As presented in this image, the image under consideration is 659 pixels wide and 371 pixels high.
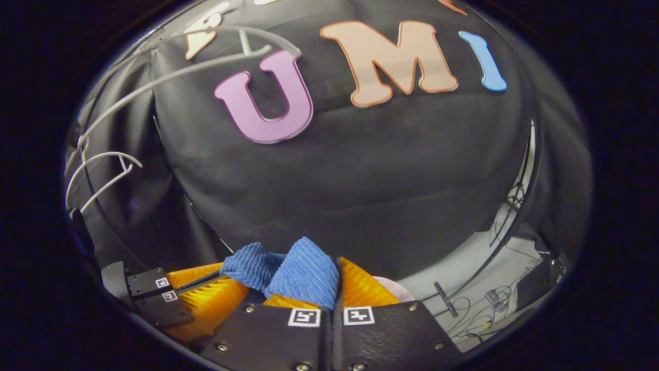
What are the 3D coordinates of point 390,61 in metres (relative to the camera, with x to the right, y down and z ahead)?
(0.154, -0.362, 0.325)

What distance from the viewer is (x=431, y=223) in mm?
610

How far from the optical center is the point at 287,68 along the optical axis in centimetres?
36.2

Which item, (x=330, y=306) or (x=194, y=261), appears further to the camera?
(x=194, y=261)

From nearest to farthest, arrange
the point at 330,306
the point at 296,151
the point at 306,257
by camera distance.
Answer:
the point at 330,306 → the point at 306,257 → the point at 296,151

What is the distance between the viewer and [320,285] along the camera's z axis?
92 millimetres

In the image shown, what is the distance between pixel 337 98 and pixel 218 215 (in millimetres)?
619

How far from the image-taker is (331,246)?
671 mm

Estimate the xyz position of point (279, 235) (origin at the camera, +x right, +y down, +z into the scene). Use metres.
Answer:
(-0.192, 0.215, 0.632)

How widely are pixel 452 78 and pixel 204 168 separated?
0.854m

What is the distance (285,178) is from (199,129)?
36.3 centimetres

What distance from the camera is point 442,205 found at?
0.563m

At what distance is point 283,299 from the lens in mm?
81

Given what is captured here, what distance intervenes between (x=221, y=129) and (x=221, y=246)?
566 millimetres

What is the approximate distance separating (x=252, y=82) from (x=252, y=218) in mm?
519

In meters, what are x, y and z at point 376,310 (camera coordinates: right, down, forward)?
(0.022, 0.068, 0.062)

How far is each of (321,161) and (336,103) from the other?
191mm

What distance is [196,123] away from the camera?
16.79 inches

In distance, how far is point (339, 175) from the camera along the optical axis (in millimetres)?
527

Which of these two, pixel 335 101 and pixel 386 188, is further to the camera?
pixel 386 188

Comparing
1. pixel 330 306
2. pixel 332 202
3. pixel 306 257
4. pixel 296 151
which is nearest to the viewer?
pixel 330 306

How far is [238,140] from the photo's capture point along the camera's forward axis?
18.63 inches
